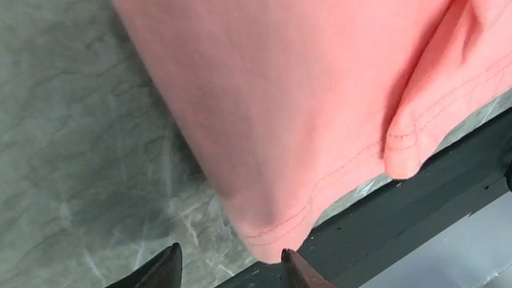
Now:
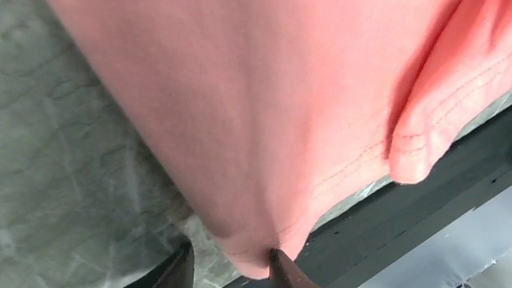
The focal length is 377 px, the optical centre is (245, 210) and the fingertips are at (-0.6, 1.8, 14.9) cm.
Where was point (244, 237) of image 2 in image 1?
[257, 222]
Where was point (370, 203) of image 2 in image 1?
[369, 201]
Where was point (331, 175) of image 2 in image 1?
[333, 170]
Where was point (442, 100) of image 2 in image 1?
[429, 106]
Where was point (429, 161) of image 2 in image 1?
[418, 159]
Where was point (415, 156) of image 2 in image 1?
[406, 154]
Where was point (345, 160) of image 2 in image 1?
[345, 158]
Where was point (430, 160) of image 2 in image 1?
[420, 159]
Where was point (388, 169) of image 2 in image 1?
[383, 167]
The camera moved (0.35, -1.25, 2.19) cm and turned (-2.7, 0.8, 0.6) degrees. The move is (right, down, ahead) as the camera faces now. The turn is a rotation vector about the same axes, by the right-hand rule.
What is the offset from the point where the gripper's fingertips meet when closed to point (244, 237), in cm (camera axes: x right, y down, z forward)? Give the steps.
In image 1: (257, 222)
Lens distortion: small
Corrected for the turn = (257, 222) rotated by (2.7, -0.8, -0.6) degrees = (252, 204)
Shift in y = 204 − 237 = -33 px
Pixels from centre = 204 − 210 = -6 px
Depth = (focal length × move down − pixels from centre × move ahead) / shift = (377 × (-1.25) − (-6) × 2.19) / (-33) = (-471.25 − (-13.14)) / (-33) = -458.11 / (-33) = 13.9 cm
Right of the camera = (x − centre x) × depth / focal length = (244 − 245) × 13.9 / 377 = 0.0 cm
Down from the camera = (y − centre y) × depth / focal length = (237 − 210) × 13.9 / 377 = 1.0 cm
Offset = (right, down, depth) − fingertips = (0.0, 1.0, 13.9) − (-0.6, 1.8, 14.9) = (0.6, -0.8, -1.0) cm
Between the fingers? maybe
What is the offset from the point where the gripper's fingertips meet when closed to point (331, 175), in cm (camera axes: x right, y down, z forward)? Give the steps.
In image 1: (333, 170)
Lens distortion: small
Corrected for the turn = (333, 170) rotated by (2.7, -0.8, -0.6) degrees = (327, 151)
Shift in y = 151 − 175 = -24 px
Pixels from centre = 151 − 210 = -59 px
Depth = (focal length × move down − pixels from centre × move ahead) / shift = (377 × (-1.25) − (-59) × 2.19) / (-24) = (-471.25 − (-129.21)) / (-24) = -342.04 / (-24) = 14.3 cm
Right of the camera = (x − centre x) × depth / focal length = (331 − 245) × 14.3 / 377 = 3.3 cm
Down from the camera = (y − centre y) × depth / focal length = (175 − 210) × 14.3 / 377 = -1.3 cm
Offset = (right, down, depth) − fingertips = (3.3, -1.3, 14.3) − (-0.6, 1.8, 14.9) = (3.9, -3.1, -0.6) cm
Between the fingers? no
